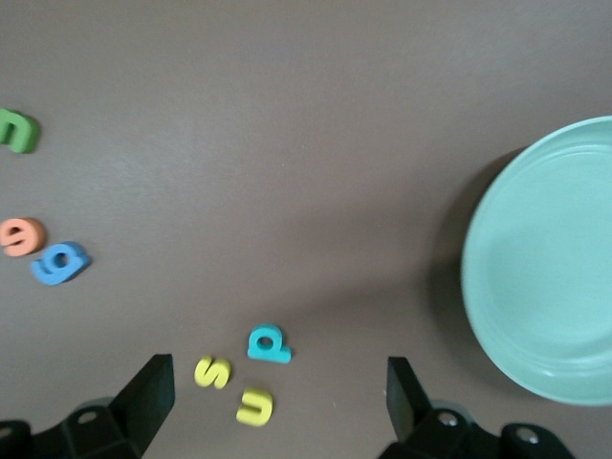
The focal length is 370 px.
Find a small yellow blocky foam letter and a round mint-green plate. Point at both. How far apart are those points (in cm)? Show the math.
Small yellow blocky foam letter: at (253, 413), depth ≈ 27.3 cm
Round mint-green plate: at (536, 265), depth ≈ 26.7 cm
Difference in the image plane ≈ 23.4 cm
Depth difference = 27.3 - 26.7 = 0.6 cm
Distance = √(difference in the image plane² + depth difference²) = √(23.4² + 0.6²) = 23.4 cm
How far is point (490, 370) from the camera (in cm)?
28.1
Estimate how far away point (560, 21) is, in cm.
25.1
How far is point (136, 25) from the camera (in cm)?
24.5
